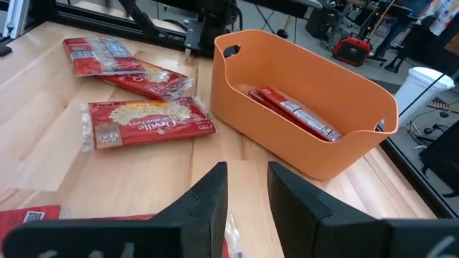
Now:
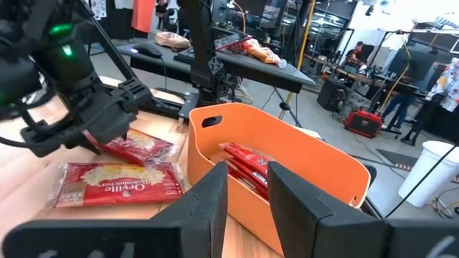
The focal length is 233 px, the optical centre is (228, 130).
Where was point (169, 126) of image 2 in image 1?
[176, 59]
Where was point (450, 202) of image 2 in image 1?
[421, 124]
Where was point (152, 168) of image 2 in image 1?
[175, 103]
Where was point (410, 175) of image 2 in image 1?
hidden
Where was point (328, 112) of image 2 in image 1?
[316, 40]
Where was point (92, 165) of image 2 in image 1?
[115, 104]
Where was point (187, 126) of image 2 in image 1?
[195, 58]
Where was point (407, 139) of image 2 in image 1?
[391, 66]
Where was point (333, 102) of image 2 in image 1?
[322, 29]
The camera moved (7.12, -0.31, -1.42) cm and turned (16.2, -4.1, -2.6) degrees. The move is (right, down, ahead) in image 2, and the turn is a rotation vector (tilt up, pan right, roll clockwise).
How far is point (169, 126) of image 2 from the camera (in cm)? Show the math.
Same point in image 1: (176, 59)
Lens distortion: small
Corrected for the turn = (176, 59) rotated by (-16.2, 4.1, 2.6) degrees = (197, 126)
Parallax in x = 197 − 169 = 28 px
Pixels from centre = 197 − 228 = -31 px
Depth = (focal length × move right − pixels from centre × move ahead) ÷ parallax = (233 × 7.12 − (-31) × (-1.42)) ÷ 28 = (1658.96 − 44.02) ÷ 28 = 1614.94 ÷ 28 = 57.7 cm
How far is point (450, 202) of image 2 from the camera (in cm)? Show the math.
Same point in image 1: (421, 124)
Lens distortion: small
Corrected for the turn = (421, 124) rotated by (-16.2, 4.1, 2.6) degrees = (458, 204)
Parallax in x = 458 − 450 = 8 px, too small to triangulate
Estimated depth ≈ 230.4 cm
